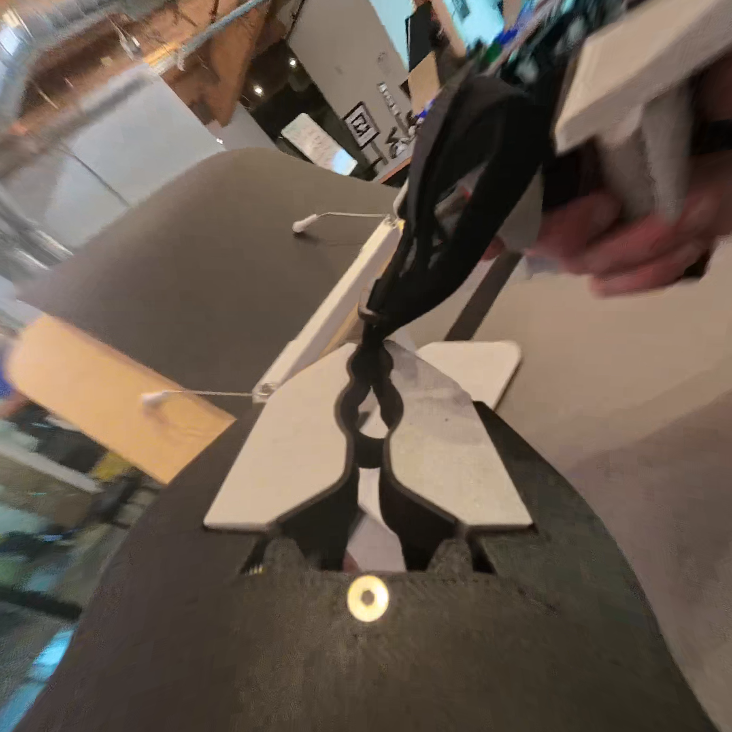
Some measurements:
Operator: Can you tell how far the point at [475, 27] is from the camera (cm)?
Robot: 507.5 cm
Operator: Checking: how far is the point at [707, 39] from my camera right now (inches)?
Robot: 2.9 in
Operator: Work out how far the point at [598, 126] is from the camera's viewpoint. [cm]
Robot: 7.3 cm
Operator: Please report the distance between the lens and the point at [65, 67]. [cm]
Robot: 298.4 cm
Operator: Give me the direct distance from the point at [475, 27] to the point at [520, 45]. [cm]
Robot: 369.0 cm
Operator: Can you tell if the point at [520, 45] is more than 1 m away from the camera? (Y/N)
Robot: Y
